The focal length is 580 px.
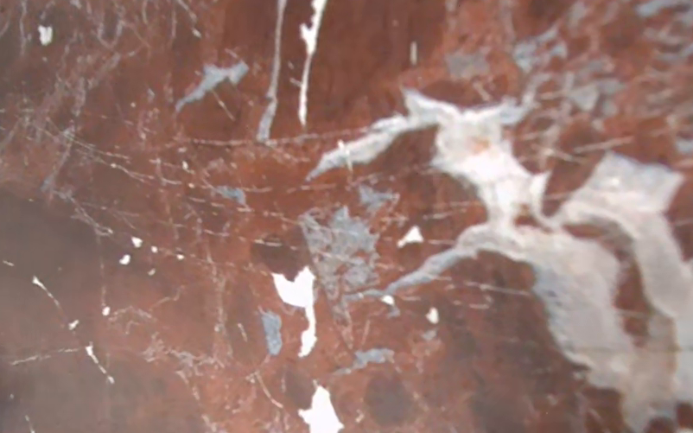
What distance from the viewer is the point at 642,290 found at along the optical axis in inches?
3.27

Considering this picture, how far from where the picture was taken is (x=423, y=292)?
103mm

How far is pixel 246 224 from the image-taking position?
128 mm

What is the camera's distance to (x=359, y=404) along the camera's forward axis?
10.8 cm

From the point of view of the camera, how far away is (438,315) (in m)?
0.101

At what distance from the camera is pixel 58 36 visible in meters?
0.171

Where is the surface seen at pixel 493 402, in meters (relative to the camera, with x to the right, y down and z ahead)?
(0.025, 0.030, 0.094)

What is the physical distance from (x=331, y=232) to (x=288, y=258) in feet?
0.039

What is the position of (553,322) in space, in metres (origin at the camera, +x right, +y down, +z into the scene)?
(0.033, 0.016, 0.090)

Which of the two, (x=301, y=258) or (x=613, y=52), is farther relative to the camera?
(x=301, y=258)

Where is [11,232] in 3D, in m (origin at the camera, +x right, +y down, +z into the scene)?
(-0.098, 0.006, 0.180)

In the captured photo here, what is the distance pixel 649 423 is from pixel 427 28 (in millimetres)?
72

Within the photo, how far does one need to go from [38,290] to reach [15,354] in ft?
0.072

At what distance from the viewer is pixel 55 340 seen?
16.5cm

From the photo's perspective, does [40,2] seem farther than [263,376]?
Yes

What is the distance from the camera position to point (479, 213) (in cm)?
9.9

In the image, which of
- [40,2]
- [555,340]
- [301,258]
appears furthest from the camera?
[40,2]

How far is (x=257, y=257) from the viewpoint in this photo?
4.95 inches

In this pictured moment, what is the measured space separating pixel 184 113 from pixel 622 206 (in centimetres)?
9.7

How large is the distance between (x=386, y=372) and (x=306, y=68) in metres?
0.058

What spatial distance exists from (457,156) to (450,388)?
0.037 meters

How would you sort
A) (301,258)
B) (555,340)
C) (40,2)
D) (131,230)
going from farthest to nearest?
1. (40,2)
2. (131,230)
3. (301,258)
4. (555,340)
